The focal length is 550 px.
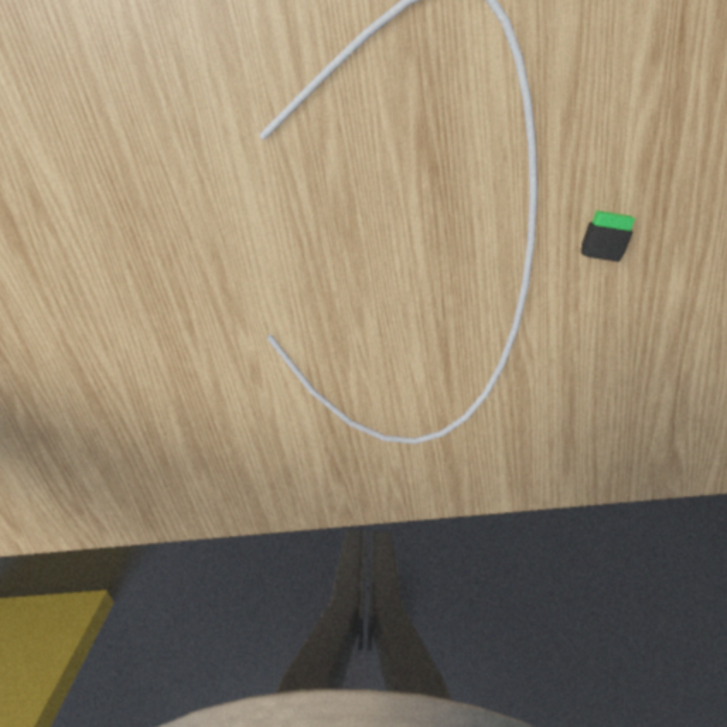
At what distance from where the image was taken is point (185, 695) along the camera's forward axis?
6.680ft

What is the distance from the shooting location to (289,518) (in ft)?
1.55

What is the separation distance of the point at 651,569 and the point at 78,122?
1.79 metres

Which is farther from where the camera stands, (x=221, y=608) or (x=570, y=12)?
(x=221, y=608)

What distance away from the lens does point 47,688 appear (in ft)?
4.91

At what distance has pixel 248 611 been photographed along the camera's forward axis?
1786 millimetres

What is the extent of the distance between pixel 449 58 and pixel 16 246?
298 millimetres

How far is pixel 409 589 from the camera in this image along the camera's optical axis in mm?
1696

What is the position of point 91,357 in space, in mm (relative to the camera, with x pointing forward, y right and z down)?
(403, -199, -5)

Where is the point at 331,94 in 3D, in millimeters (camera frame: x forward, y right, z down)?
(310, -18, -153)

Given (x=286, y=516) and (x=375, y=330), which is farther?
(x=286, y=516)

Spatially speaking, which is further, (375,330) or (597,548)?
(597,548)

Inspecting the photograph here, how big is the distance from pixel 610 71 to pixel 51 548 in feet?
1.88

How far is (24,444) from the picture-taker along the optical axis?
17.61 inches

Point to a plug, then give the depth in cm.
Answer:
[607,236], 32.9 cm

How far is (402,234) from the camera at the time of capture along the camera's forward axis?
1.140 ft

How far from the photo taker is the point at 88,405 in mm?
425

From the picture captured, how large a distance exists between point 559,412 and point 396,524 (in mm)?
1232
